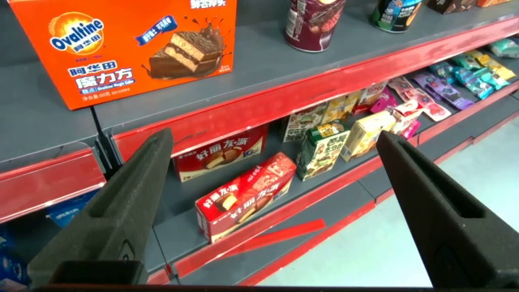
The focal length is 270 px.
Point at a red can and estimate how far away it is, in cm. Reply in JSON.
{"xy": [314, 15], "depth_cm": 32.3}
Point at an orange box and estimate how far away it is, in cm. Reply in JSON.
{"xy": [122, 49], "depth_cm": 23.2}
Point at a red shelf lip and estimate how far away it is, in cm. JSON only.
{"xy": [40, 185], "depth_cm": 22.1}
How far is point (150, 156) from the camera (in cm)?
10.1
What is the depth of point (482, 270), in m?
0.064
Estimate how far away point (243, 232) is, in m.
0.630
